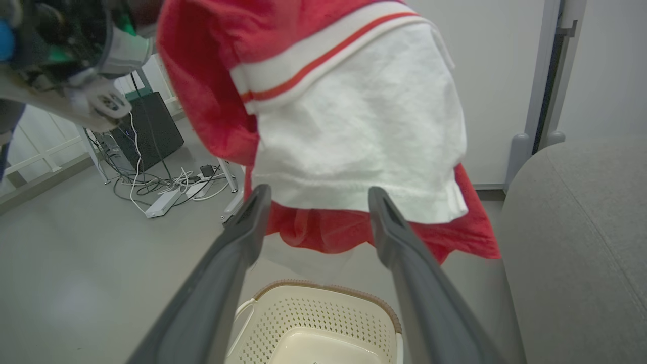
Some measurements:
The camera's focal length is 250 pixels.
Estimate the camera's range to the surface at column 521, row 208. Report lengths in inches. 16.2 in
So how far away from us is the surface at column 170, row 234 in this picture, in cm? 104.4 cm
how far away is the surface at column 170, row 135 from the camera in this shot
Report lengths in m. 2.102 m
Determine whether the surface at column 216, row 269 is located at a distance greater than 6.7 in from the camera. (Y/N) N
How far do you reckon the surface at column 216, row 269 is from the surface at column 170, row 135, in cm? 243.1 cm
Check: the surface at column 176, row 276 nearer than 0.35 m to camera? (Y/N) N
